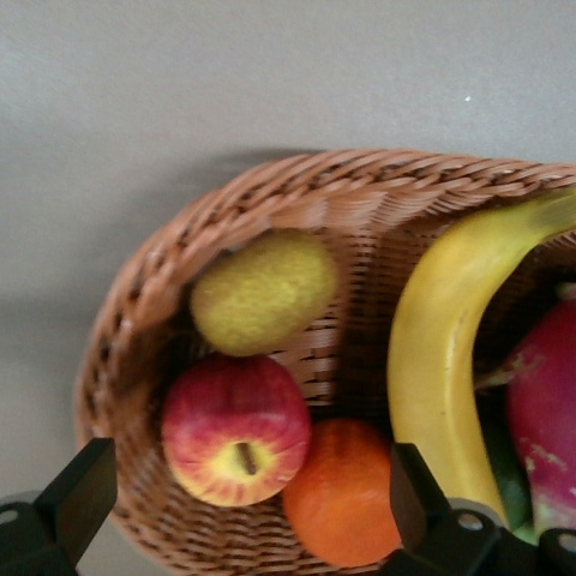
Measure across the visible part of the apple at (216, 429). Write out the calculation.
Actual span ≈ 6.7 cm
Edge pixels: (162, 429), (310, 429)
Span in the image = 310 − 162 = 148 px
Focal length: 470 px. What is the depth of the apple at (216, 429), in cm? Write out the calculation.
Depth = focal length × actual span ÷ span in the image = 470 × 6.7 ÷ 148 = 21.3 cm
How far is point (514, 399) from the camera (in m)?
0.226
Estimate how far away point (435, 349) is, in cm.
21.5
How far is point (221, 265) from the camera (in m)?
0.197
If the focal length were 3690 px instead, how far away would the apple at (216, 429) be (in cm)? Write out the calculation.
Depth = focal length × actual span ÷ span in the image = 3690 × 6.7 ÷ 148 = 167.0 cm
